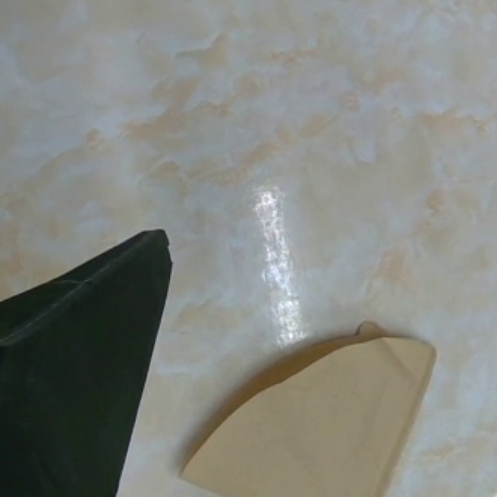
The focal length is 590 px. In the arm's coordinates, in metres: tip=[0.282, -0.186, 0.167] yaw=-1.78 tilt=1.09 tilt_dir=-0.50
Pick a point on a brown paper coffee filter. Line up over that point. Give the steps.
Brown paper coffee filter: at (301, 446)
Going straight down, the gripper lands at: (187, 256)
Gap right in the picture ≈ 0.059 m
Gap up in the picture ≈ -0.094 m
Picture right, in the arm's axes = (cos(yaw), sin(yaw)) = (cos(-1.78), sin(-1.78)) = (-0.208, -0.978)
Picture up, in the arm's axes = (-sin(yaw), cos(yaw)) = (0.978, -0.208)
Move = gap right * picture right + gap up * picture up = 0.059 * (-0.208, -0.978) + (-0.094) * (0.978, -0.208) = (-0.104, -0.038) m
New position = tip + move = (0.282, -0.186) + (-0.104, -0.038) = (0.178, -0.224) m
Length of the move = sqrt((-0.104)^2 + (-0.038)^2) = 0.111 m
Lined up before moving (within 0.02 m)? 0.111 >= 0.02, so no
